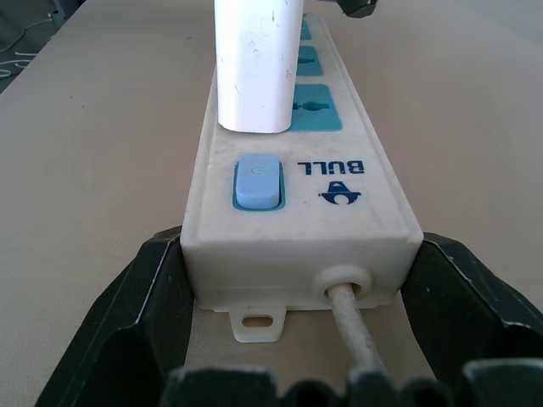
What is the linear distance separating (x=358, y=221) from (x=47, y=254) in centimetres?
10.8

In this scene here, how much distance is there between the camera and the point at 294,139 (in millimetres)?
102

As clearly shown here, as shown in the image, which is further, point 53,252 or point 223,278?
point 53,252

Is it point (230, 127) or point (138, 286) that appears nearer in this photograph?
point (138, 286)

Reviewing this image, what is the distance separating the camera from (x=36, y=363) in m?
0.09

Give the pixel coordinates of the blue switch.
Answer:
(256,181)

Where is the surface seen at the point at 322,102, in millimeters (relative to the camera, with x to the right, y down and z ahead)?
(19, -36, 117)

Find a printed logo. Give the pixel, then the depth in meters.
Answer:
(341,186), 0.088 meters

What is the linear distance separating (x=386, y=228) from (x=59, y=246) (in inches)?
4.43

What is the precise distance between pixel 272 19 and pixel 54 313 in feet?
0.35

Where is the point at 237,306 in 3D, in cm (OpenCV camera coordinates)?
(-0.8, 2.8, 9.1)

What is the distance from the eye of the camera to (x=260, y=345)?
9.9 cm

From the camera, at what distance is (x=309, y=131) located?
0.10m

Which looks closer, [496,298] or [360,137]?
[496,298]

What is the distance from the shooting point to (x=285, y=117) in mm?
102

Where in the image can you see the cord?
(355, 326)

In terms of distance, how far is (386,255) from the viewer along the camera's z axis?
0.08 metres

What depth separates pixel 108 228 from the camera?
12.8cm

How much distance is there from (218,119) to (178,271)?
0.05 meters

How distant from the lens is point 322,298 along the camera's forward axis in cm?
8.8
